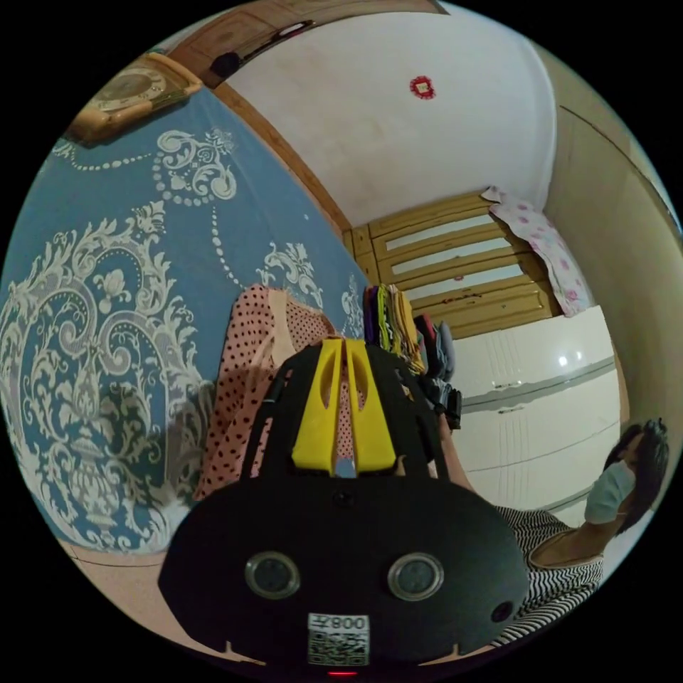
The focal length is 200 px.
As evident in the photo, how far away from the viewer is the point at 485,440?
4.445ft

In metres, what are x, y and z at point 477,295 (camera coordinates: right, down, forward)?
(1.330, -0.528, 1.729)

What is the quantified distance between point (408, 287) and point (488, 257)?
1.003m

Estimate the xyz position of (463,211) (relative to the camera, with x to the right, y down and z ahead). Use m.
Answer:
(1.515, -1.746, 1.946)

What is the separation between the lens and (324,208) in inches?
91.91

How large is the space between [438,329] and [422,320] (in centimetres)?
15.1

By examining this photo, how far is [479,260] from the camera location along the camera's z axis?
179.1 cm

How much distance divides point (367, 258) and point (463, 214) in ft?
4.665

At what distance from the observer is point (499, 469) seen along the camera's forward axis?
4.015 feet

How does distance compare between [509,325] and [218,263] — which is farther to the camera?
[509,325]

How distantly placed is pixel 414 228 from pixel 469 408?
221.2 centimetres

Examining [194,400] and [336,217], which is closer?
[194,400]

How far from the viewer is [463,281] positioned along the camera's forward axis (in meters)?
1.838

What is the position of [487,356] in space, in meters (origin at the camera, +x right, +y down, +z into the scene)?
(1.254, 0.072, 1.503)

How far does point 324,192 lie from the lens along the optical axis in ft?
6.908

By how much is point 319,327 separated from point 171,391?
432mm

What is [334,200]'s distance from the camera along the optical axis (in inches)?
88.86

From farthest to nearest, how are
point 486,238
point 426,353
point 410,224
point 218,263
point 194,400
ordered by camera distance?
point 410,224
point 486,238
point 426,353
point 218,263
point 194,400

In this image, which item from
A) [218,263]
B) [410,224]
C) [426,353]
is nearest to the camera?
[218,263]

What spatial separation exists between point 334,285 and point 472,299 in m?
1.653

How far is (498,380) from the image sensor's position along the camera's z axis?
1.408 meters

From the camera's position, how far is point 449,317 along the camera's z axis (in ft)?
5.972

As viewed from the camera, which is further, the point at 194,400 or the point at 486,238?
the point at 486,238
